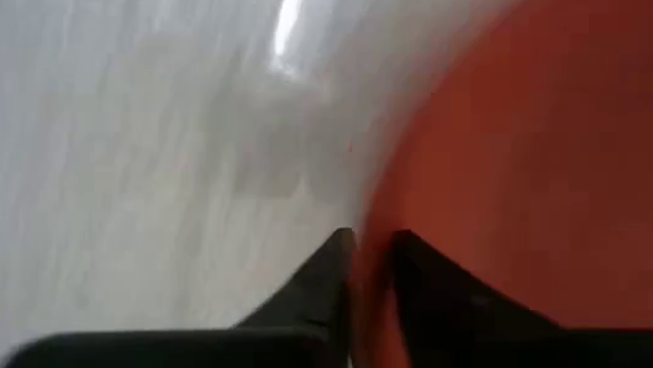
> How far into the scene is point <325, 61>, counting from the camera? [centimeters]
12.8 centimeters
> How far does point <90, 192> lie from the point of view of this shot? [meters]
0.147 meters
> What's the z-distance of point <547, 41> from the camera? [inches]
4.6 inches
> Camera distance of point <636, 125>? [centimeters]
12.4 centimeters
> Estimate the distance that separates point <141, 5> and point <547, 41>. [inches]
5.0 inches
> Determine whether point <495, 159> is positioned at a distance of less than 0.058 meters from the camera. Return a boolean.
false
